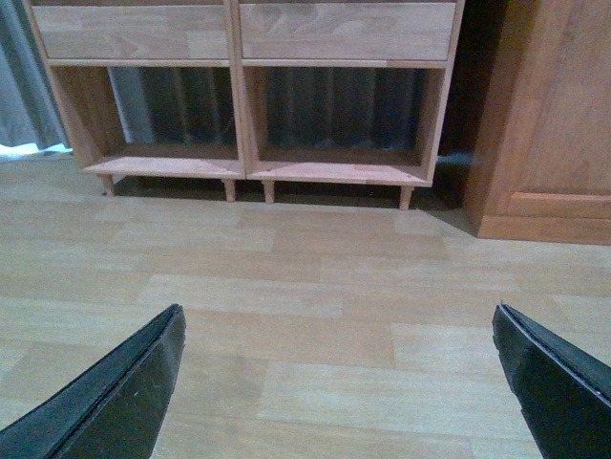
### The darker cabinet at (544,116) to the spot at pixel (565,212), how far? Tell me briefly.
Around 0.282 metres.

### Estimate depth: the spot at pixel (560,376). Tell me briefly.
About 0.077 metres from the camera.

